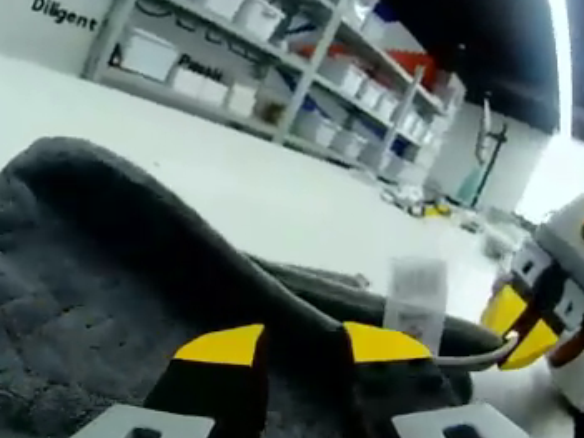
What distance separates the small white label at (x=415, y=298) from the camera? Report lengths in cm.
16

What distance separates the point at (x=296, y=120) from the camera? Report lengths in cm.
341

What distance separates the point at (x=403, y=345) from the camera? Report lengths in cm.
9

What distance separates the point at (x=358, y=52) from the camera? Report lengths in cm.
341

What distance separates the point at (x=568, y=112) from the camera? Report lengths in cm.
347

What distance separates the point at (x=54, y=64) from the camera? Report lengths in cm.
189

